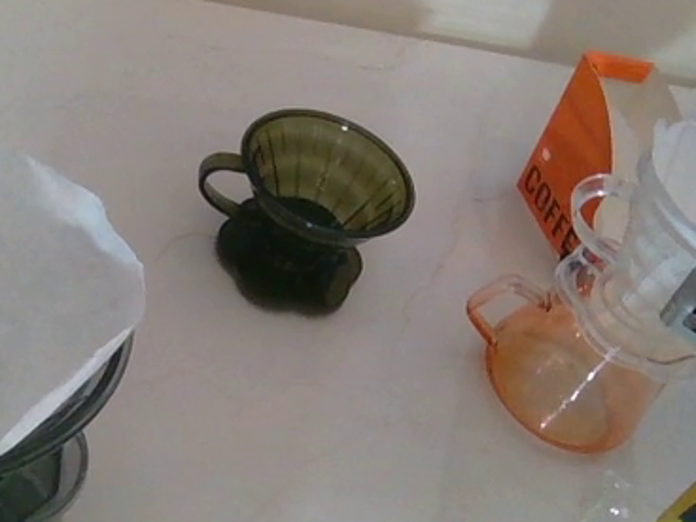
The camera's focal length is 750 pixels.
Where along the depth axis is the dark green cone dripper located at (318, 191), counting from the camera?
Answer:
48.7 cm
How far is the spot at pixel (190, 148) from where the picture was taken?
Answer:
52.9 cm
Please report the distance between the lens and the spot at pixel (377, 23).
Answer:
75.8 cm
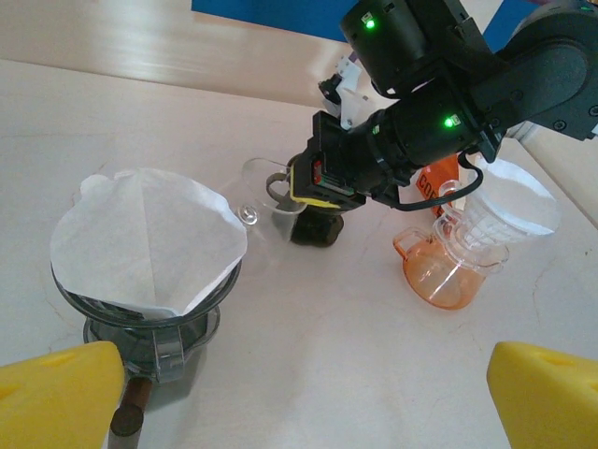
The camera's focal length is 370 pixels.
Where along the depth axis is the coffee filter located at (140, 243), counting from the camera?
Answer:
22.3 cm
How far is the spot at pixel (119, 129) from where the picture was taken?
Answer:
53.1 cm
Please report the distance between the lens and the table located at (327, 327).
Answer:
41.3 cm
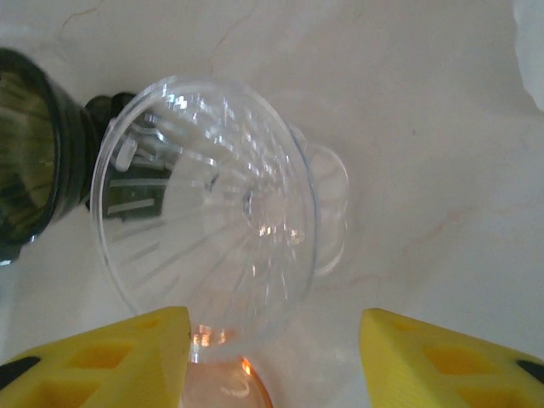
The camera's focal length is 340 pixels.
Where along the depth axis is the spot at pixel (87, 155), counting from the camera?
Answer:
17.8 cm
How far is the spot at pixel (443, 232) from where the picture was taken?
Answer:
16.0 cm
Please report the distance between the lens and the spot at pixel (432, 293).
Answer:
16.4 cm
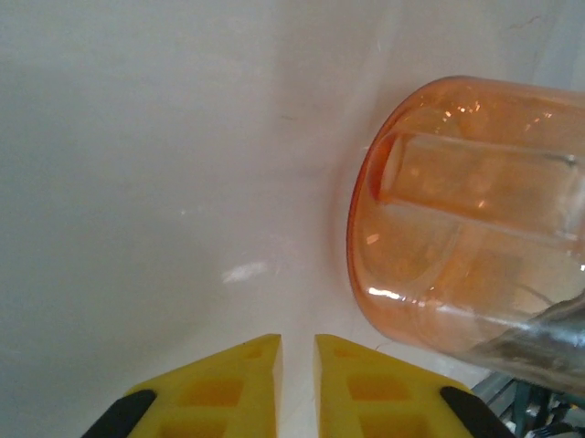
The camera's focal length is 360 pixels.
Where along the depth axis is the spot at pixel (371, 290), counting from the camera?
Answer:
12.9 cm
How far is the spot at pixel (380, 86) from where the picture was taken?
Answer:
12.6 cm
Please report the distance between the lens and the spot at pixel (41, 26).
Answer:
6.6 cm
